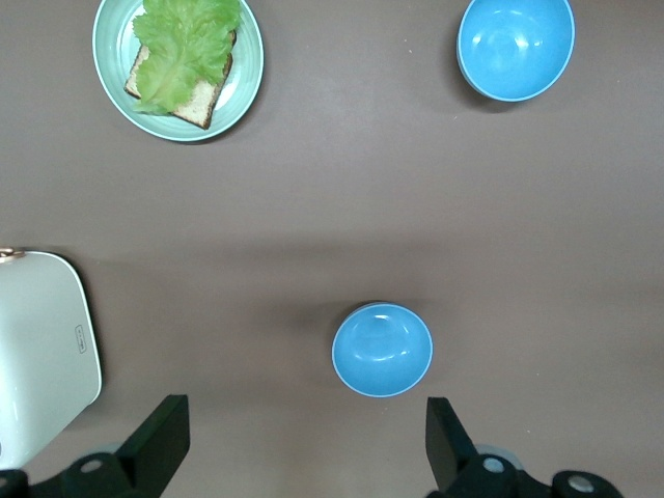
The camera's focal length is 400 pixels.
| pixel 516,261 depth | 56.4 centimeters. |
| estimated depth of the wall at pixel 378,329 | Not in view. |
